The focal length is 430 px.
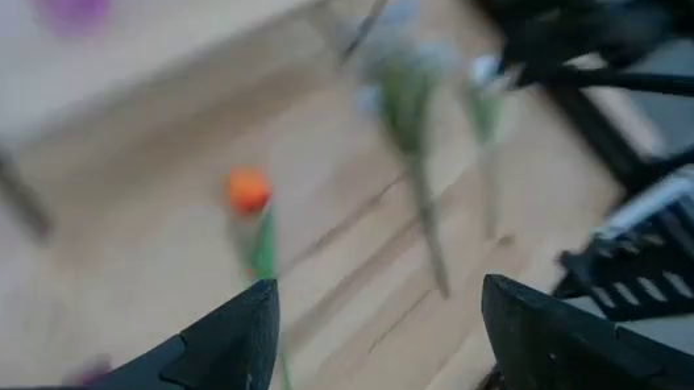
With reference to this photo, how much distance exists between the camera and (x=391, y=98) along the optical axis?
0.550 m

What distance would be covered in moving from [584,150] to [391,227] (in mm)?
404

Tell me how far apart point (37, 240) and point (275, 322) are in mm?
339

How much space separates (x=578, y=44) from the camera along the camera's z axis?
15.26 inches

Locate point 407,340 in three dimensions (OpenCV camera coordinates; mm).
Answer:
(64, 155, 448)

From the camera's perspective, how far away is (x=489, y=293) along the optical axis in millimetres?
102

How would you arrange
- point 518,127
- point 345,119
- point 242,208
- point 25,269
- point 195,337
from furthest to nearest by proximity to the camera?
point 518,127
point 345,119
point 242,208
point 25,269
point 195,337

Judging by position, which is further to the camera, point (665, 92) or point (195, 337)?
point (665, 92)

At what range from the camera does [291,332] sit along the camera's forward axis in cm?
40.0

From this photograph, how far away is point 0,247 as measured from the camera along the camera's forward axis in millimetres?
329

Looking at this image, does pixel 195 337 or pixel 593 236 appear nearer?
pixel 195 337

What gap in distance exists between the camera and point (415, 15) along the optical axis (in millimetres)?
628

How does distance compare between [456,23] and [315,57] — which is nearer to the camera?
[315,57]

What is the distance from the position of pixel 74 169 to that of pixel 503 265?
485 millimetres

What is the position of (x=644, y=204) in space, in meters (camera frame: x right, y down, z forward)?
(0.431, 0.015, 0.620)

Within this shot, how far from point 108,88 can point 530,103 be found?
0.596 m

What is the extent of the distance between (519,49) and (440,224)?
0.209m

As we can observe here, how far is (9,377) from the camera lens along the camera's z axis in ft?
0.990

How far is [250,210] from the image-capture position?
0.424 metres

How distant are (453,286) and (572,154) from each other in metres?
0.337

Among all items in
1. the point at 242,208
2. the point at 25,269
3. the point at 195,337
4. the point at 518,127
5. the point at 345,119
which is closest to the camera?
the point at 195,337

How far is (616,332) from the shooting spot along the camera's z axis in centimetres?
7.1

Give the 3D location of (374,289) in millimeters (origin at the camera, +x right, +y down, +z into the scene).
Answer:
(29, 101, 453)
